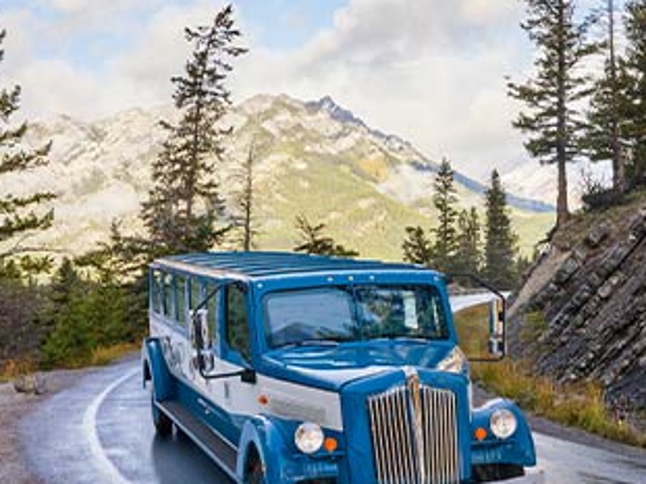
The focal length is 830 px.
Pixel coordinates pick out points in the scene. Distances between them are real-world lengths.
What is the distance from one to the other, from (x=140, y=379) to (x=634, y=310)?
1340 cm

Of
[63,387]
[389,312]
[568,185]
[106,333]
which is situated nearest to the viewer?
[389,312]

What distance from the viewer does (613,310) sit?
20.4 meters

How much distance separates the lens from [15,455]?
530 inches

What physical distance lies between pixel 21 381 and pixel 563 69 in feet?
118

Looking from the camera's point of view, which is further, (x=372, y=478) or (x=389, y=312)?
(x=389, y=312)

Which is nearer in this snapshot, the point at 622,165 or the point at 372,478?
the point at 372,478

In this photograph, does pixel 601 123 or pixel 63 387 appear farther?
pixel 601 123

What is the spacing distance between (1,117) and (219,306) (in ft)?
87.1

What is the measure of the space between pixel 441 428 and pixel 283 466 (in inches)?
57.5

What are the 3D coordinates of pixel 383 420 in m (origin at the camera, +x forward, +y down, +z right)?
(7.49, 1.57, 0.56)

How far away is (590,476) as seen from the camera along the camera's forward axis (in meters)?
10.9

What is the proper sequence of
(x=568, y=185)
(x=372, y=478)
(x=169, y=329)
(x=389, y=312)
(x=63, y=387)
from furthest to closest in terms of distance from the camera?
1. (x=568, y=185)
2. (x=63, y=387)
3. (x=169, y=329)
4. (x=389, y=312)
5. (x=372, y=478)

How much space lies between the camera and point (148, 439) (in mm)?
14390

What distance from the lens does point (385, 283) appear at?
31.0 feet

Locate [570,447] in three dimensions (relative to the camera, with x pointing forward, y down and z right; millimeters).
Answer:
(13172, 3279, 3963)

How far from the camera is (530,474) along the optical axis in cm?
799

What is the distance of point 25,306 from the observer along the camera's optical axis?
268ft

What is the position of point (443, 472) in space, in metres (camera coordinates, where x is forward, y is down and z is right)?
(7.61, 2.07, 1.11)

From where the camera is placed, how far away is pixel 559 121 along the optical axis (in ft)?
157

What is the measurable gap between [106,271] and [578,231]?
24.1 metres

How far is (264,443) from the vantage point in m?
8.08

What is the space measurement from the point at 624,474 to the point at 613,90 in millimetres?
35968
